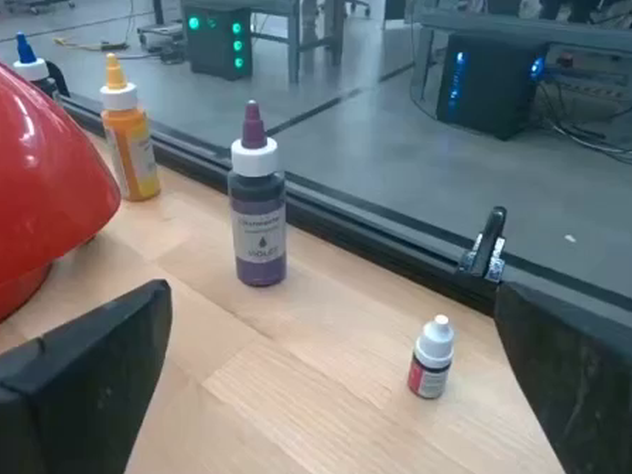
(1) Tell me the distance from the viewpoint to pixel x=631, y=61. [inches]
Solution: about 101.7 in
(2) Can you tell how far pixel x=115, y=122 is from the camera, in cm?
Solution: about 35.6 cm
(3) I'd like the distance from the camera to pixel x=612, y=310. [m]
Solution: about 1.525 m
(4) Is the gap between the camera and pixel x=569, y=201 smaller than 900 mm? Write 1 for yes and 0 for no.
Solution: 0
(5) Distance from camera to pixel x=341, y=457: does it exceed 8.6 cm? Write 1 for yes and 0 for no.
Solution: 1
